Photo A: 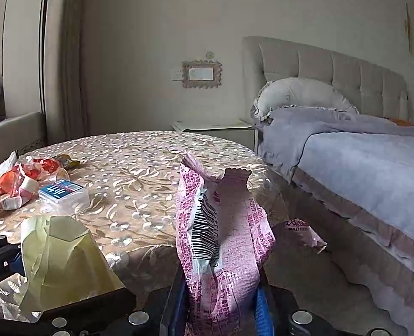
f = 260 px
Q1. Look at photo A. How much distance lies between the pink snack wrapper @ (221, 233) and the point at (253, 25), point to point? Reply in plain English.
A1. Taking depth into account, the pink snack wrapper @ (221, 233) and the point at (253, 25) are 6.4 feet apart.

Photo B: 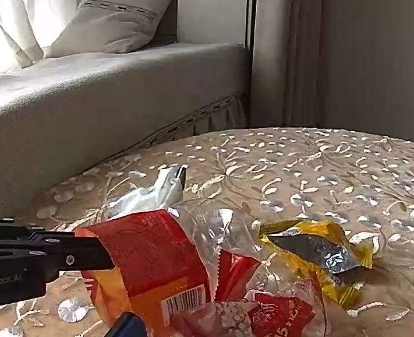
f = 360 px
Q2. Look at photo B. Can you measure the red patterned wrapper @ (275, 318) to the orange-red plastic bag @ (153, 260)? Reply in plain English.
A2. A straight line from the red patterned wrapper @ (275, 318) to the orange-red plastic bag @ (153, 260) would be 0.2 feet long.

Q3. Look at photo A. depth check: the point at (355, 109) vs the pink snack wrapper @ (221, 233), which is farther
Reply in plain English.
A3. Ranking the point at (355, 109) and the pink snack wrapper @ (221, 233) by depth, the farther comes out as the point at (355, 109).

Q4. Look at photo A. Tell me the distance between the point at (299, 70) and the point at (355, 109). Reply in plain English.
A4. Between the point at (299, 70) and the point at (355, 109), the distance is 1.7 feet.

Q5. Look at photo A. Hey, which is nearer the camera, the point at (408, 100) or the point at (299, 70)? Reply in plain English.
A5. Of the point at (408, 100) and the point at (299, 70), the camera is closer to the point at (299, 70).

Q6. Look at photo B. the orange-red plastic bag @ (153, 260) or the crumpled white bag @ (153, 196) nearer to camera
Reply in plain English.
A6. Measured from the camera, the closer of the orange-red plastic bag @ (153, 260) and the crumpled white bag @ (153, 196) is the orange-red plastic bag.

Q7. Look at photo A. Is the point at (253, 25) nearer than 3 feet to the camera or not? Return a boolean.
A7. False

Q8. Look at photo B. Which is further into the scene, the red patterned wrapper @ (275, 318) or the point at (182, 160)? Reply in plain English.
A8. Of the red patterned wrapper @ (275, 318) and the point at (182, 160), the one farther from the camera is the point at (182, 160).

